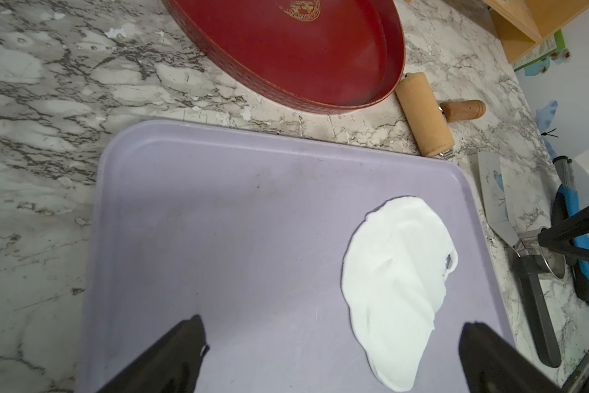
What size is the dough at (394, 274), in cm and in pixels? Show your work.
True size: about 16.3 cm
Endpoints: (367, 357), (421, 198)
Size in the image = sqrt((421 - 367)^2 + (357 - 198)^2) = 168 px
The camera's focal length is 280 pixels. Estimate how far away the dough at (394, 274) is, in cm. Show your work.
Distance = focal length * true size / size in the image = 280 * 16.3 / 168 = 27.2 cm
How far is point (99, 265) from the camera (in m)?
0.152
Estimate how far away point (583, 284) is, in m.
0.464
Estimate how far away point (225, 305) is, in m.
0.180
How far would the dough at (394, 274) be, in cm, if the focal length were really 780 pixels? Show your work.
Distance = focal length * true size / size in the image = 780 * 16.3 / 168 = 75.7 cm
